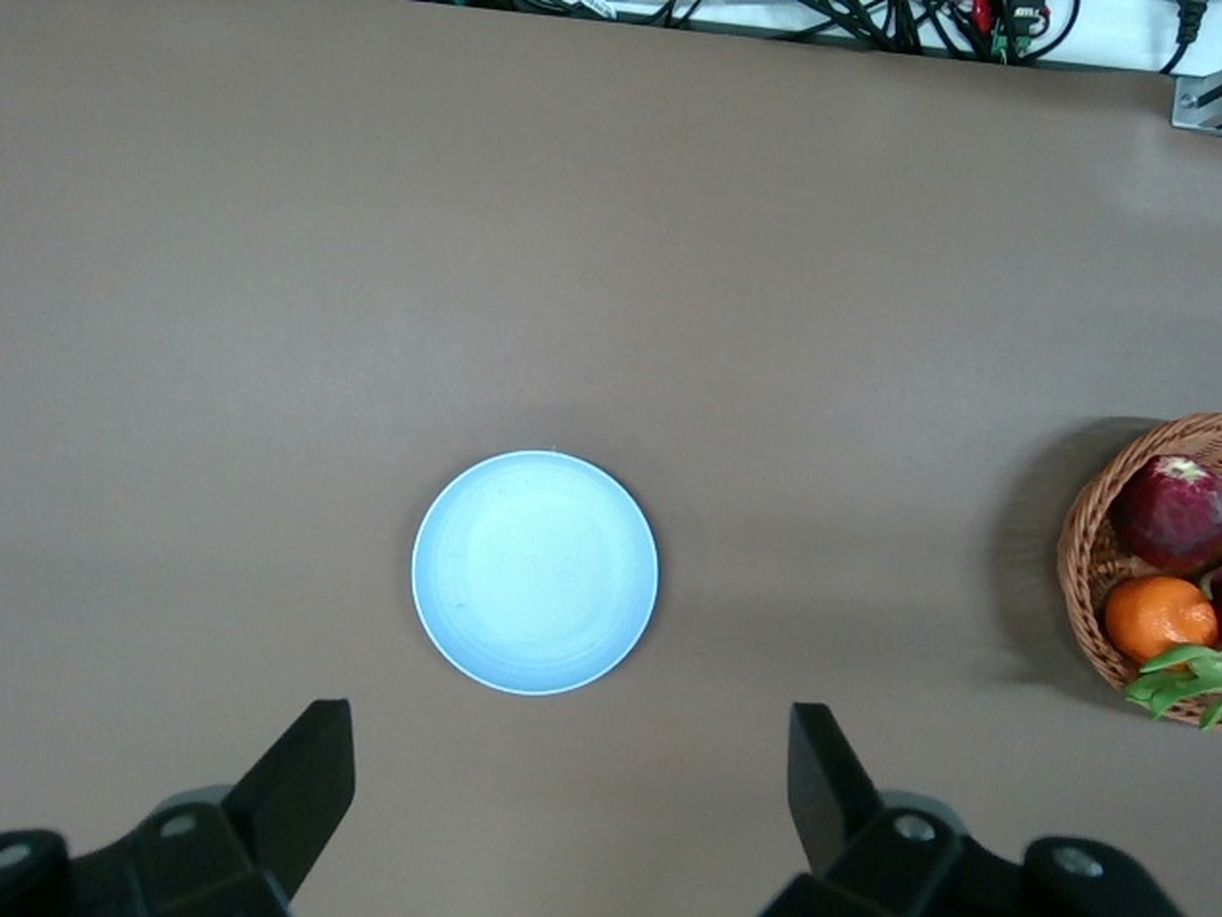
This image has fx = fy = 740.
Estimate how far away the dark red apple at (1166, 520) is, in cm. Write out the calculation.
Real span ≈ 8.7 cm
Edge pixels: (1166, 457), (1166, 568)
Span in pixels = 568 - 457 = 111 px
Depth = focal length * real span / span in pixels = 740 * 8.7 / 111 = 58.0 cm
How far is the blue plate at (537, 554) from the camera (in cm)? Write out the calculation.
Real span ≈ 19.7 cm
Edge pixels: (413, 573), (657, 573)
Span in pixels = 657 - 413 = 244 px
Depth = focal length * real span / span in pixels = 740 * 19.7 / 244 = 59.7 cm
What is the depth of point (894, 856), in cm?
9.8
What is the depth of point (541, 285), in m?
0.612
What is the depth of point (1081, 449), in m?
0.631
